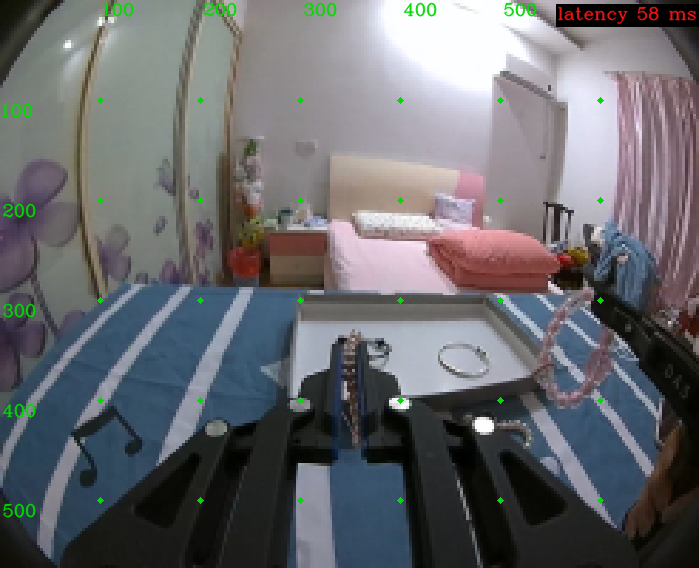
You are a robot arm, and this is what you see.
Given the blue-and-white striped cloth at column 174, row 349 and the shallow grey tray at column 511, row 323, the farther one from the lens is the shallow grey tray.
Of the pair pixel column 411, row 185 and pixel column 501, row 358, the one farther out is pixel column 411, row 185.
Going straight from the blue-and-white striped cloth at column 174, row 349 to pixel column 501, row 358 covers 0.45 m.
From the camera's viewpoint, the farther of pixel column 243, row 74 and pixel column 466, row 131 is pixel column 466, row 131.
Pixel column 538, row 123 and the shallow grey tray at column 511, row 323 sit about 3.13 m from each other.
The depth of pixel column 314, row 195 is 2.19 m.
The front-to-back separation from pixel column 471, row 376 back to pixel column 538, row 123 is 1.75 m.
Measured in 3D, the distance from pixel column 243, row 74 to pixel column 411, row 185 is 1.80 m.
